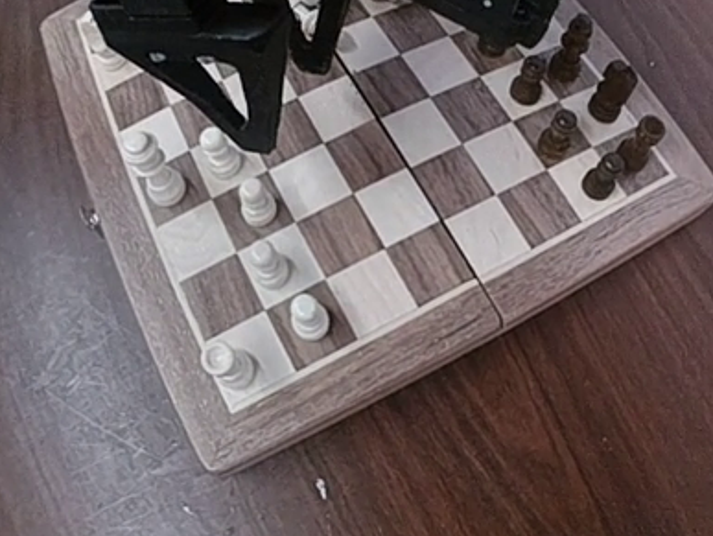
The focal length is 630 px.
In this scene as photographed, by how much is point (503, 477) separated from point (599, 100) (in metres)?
0.188

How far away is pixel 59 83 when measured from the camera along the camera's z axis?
1.037 ft

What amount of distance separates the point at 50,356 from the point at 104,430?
0.049 metres

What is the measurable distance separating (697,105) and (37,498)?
42.4 cm

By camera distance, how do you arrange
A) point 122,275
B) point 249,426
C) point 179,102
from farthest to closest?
point 179,102 → point 122,275 → point 249,426

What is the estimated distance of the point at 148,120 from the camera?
0.305 metres

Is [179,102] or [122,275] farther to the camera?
[179,102]

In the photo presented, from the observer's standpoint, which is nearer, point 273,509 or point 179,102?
point 273,509

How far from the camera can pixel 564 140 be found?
0.279 m

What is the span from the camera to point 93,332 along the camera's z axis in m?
0.295

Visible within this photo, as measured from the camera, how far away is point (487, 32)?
6.82 inches

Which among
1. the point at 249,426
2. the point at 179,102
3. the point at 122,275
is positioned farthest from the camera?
the point at 179,102

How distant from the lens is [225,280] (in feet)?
0.903

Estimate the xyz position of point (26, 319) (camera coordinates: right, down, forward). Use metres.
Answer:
(-0.174, 0.026, 0.298)

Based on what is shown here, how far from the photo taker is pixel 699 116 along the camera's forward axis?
1.071ft

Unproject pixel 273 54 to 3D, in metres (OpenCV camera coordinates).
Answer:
(-0.026, -0.066, 0.186)

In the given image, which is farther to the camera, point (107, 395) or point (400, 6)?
point (400, 6)

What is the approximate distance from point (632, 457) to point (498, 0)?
0.215 m

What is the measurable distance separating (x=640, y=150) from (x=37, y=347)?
315mm

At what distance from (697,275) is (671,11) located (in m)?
0.187

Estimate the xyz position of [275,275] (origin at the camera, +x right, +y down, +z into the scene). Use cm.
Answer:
(-3.5, 0.3, 26.7)

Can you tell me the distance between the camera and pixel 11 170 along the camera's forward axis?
32.7 centimetres

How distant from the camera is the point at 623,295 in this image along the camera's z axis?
0.293 metres
